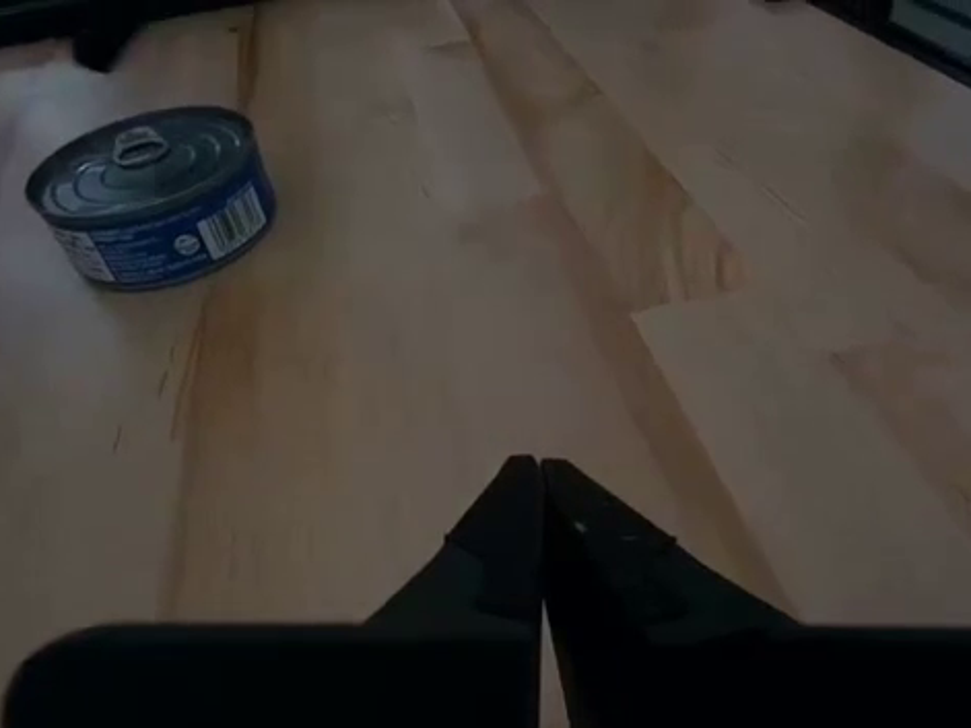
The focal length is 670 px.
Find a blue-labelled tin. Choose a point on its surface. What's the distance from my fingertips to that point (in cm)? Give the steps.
Where the fingertips would meet: pixel (550, 493), depth ≈ 11.0 cm
Blue-labelled tin: pixel (151, 192), depth ≈ 23.5 cm
Ahead = object depth − fingertip depth = 23.5 − 11.0 = 12.5 cm
Right of the fingertips ≈ -12.9 cm
Down from the fingertips ≈ -8.4 cm
Total distance = √(ahead² + right² + down²) = √(12.5² + (-12.9)² + (-8.4)²) = 19.8 cm
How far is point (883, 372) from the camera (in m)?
0.185
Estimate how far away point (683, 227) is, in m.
0.243
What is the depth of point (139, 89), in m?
0.399
